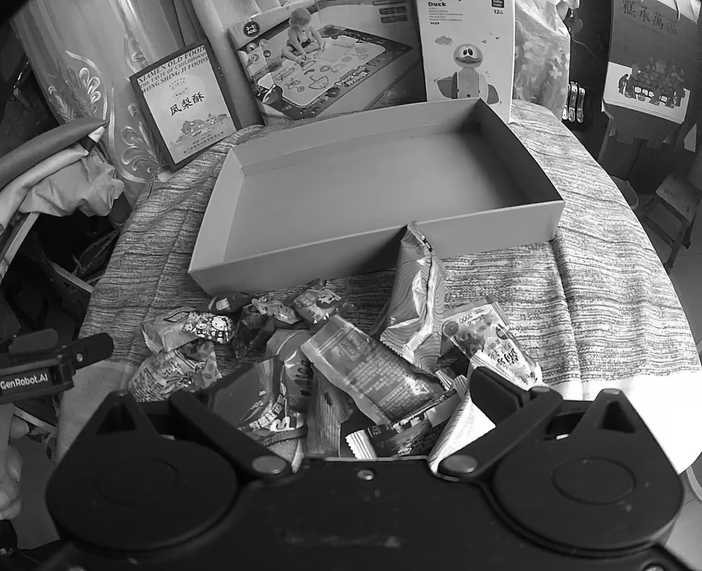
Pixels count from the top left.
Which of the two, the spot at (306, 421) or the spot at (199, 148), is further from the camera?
the spot at (199, 148)

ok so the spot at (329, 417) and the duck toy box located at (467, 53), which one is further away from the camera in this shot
the duck toy box located at (467, 53)

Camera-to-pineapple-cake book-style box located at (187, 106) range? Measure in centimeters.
around 47.9 centimetres

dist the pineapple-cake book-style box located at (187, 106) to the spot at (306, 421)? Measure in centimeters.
around 58.5 centimetres

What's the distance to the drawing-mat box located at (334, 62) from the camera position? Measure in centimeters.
around 45.2 centimetres

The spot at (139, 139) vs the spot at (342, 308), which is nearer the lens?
the spot at (342, 308)

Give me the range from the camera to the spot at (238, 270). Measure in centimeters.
around 29.7 centimetres

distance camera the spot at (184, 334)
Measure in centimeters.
around 27.1 centimetres

